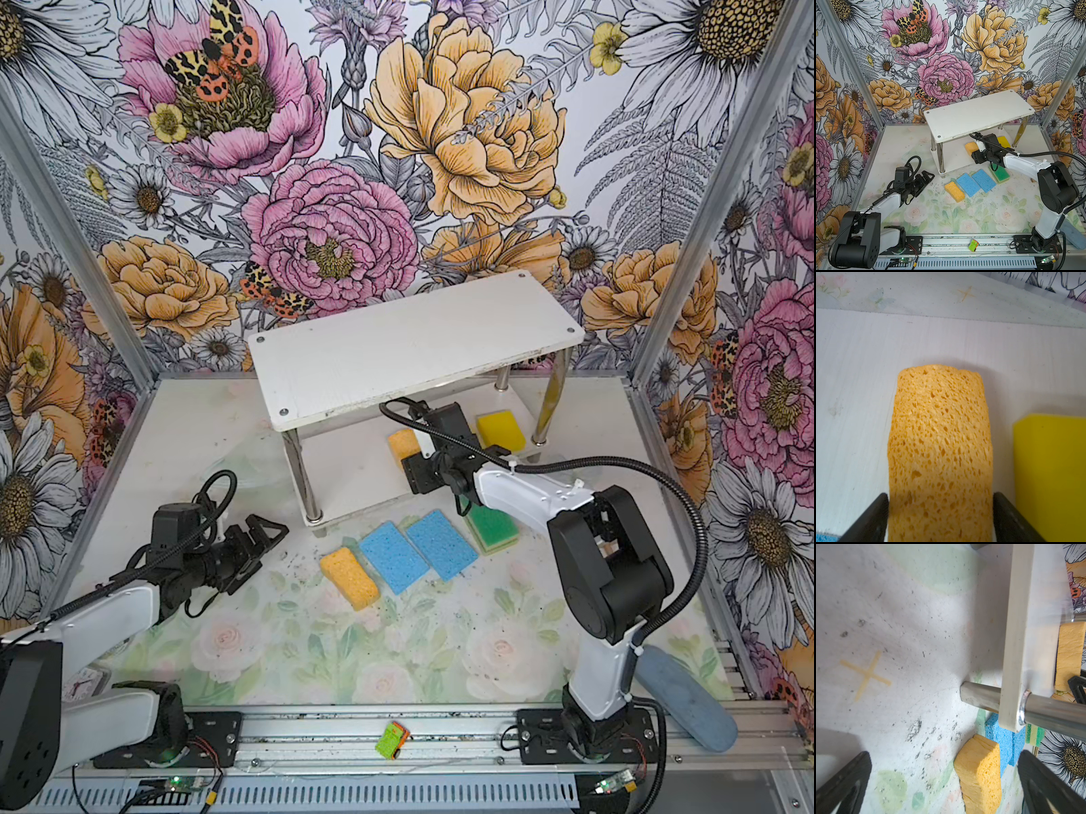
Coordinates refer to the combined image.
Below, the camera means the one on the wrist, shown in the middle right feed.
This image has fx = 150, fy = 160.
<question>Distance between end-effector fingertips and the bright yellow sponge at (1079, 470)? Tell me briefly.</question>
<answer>Roughly 8.8 cm.</answer>
